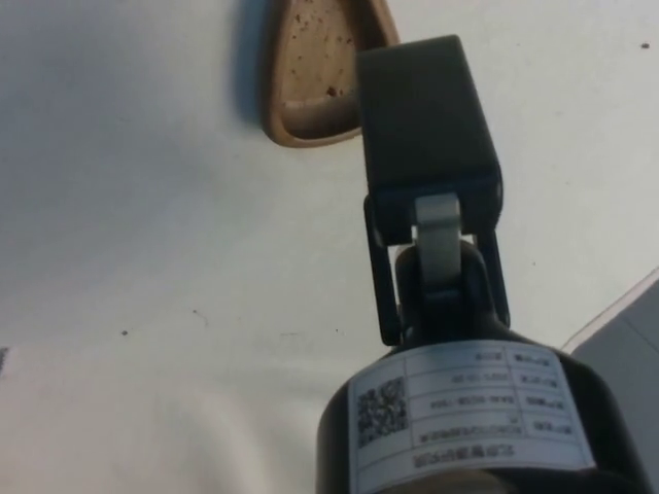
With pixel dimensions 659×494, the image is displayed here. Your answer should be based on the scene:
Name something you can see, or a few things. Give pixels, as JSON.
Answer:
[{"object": "white label", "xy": [458, 420]}]

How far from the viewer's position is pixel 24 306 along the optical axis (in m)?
0.339

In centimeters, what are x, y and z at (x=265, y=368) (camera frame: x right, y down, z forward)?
(-4.6, 7.7, 43.5)

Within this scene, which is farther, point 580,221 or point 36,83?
point 580,221

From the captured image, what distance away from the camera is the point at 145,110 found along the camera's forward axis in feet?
0.969

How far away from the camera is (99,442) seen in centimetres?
42.4

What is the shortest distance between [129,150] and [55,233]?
0.059 meters

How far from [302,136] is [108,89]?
0.319 ft

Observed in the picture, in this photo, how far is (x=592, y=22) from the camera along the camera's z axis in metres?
0.352

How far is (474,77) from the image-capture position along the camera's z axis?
1.141 ft

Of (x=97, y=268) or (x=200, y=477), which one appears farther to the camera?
(x=200, y=477)

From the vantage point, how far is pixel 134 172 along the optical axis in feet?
1.026

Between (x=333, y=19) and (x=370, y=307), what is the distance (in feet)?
0.666

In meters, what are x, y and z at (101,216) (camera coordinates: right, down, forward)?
(-0.117, -0.021, 0.321)

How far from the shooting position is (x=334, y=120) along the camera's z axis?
1.089 feet

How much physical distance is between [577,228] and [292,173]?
0.232 metres

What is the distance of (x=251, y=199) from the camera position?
345 mm

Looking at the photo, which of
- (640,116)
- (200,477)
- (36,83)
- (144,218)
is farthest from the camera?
(200,477)
